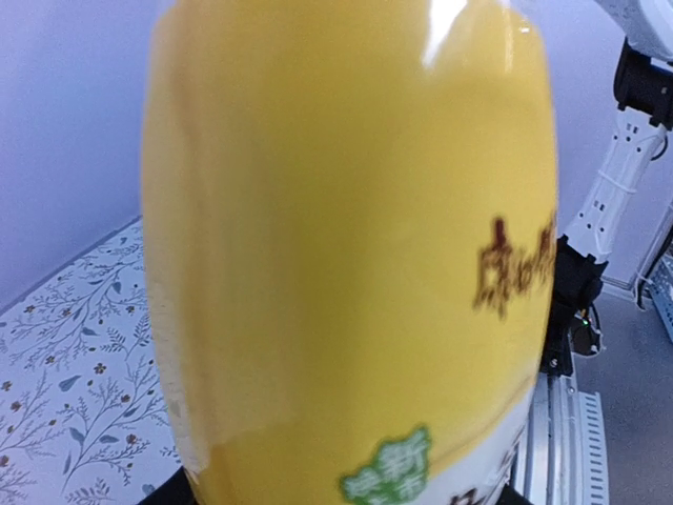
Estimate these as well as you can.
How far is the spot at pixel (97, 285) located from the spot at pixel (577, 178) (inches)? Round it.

34 inches

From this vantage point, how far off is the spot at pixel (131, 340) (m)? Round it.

0.40 meters

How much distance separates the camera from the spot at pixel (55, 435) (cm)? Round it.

27 centimeters

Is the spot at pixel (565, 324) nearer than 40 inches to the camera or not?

yes

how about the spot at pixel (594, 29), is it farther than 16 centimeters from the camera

yes

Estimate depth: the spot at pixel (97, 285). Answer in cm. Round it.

47 centimeters

